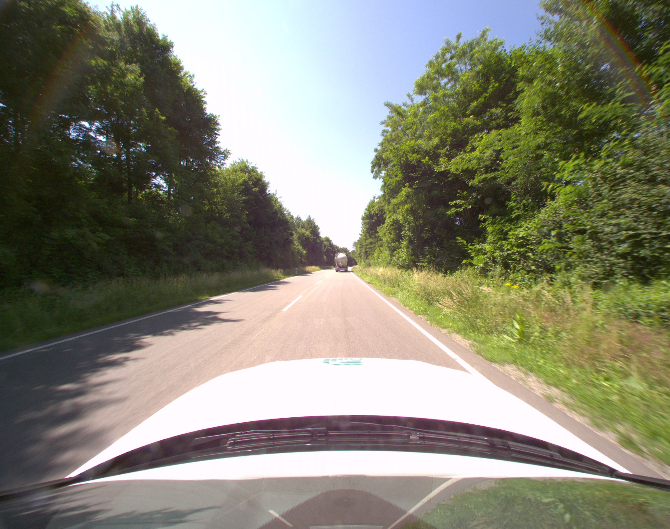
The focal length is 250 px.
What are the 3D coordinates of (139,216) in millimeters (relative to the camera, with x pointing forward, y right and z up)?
(15923, -12735, 2905)

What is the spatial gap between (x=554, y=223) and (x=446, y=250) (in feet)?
31.8

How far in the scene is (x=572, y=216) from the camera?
6.94 meters

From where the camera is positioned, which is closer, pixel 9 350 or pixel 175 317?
pixel 9 350

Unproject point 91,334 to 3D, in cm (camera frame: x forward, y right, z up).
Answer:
(561, -555, -157)

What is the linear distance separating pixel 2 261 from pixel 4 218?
11.7 feet

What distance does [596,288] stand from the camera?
6.44 meters

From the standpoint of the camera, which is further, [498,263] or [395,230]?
[395,230]

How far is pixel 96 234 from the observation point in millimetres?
10784

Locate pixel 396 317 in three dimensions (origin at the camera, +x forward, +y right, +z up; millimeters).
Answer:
(7222, 1645, -1537)

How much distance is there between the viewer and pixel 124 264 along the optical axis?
1248 cm

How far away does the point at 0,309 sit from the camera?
6085mm

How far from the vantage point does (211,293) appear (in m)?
12.8

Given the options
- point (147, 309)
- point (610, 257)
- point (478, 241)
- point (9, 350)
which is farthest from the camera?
point (478, 241)

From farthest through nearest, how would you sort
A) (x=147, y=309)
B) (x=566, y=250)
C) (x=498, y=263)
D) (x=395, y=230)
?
(x=395, y=230) → (x=498, y=263) → (x=147, y=309) → (x=566, y=250)

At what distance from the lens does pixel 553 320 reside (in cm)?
473

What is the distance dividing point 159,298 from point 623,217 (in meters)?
14.5

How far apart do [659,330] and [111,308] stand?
13.2 m

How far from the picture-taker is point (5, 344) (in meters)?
4.81

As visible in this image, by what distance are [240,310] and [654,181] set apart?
10958 millimetres

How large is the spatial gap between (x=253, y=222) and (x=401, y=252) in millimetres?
22816

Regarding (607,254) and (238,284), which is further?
(238,284)

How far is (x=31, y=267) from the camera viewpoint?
895cm
